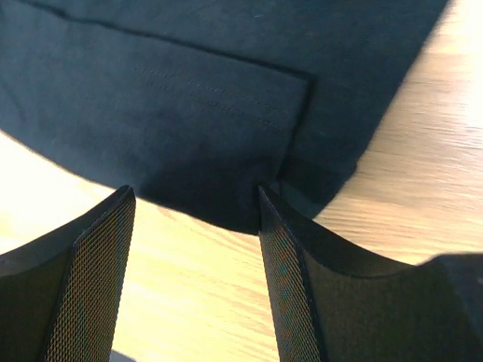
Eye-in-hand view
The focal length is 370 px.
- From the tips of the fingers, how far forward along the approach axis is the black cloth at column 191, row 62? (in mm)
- approximately 42 mm
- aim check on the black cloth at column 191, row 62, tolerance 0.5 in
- no
